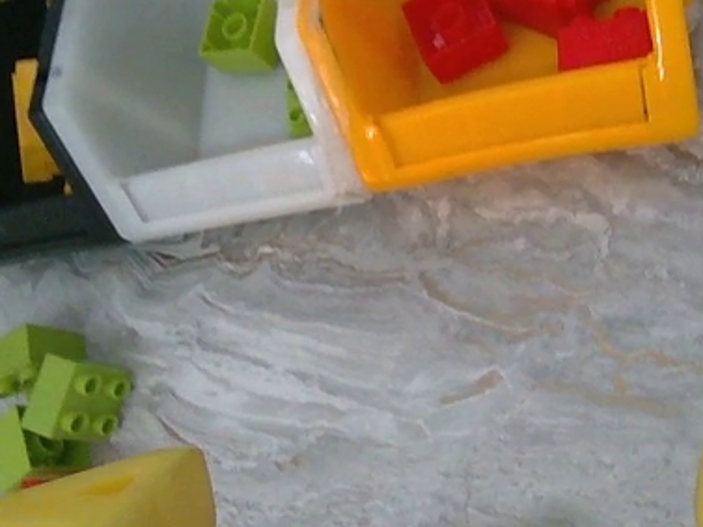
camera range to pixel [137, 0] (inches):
13
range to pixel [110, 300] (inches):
15
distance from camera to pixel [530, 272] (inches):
10
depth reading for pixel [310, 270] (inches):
12
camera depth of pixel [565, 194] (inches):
10
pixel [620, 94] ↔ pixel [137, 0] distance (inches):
9
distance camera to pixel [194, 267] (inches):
14
